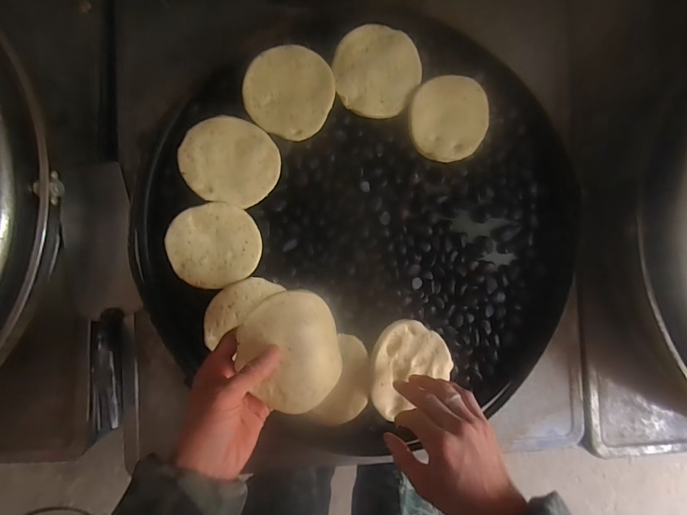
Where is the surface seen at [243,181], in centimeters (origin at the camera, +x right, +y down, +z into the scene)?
(-12.3, -9.4, 48.5)

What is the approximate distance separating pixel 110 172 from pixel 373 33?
39.1cm

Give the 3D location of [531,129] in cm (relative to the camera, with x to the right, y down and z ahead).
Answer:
(25.3, -17.3, 53.0)

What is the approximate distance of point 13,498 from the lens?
3.554 feet

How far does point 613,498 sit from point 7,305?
67.56 inches

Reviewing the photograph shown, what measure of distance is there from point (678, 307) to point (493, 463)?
33.1cm

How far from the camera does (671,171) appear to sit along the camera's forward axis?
1.620 feet

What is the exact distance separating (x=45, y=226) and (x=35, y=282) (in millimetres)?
62

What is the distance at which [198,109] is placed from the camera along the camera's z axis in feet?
1.597

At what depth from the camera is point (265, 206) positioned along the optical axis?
49.9 cm

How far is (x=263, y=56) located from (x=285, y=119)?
0.274ft

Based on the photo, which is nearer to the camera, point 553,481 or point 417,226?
point 417,226

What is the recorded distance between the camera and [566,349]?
0.580 meters

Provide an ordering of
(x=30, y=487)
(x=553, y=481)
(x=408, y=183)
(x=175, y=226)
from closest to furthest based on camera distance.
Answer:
(x=175, y=226)
(x=408, y=183)
(x=30, y=487)
(x=553, y=481)

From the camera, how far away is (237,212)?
482 millimetres

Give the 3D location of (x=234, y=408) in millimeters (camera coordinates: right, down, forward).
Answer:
(-93, 128, 335)

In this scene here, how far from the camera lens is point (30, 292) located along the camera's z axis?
41.8 cm

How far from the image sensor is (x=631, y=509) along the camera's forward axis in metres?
1.319

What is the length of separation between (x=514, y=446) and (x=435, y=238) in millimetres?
318

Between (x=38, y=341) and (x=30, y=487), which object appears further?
(x=30, y=487)

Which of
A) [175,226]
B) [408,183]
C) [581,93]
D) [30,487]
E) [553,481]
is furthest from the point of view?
[553,481]

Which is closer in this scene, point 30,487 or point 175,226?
point 175,226

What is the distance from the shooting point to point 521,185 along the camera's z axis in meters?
0.538
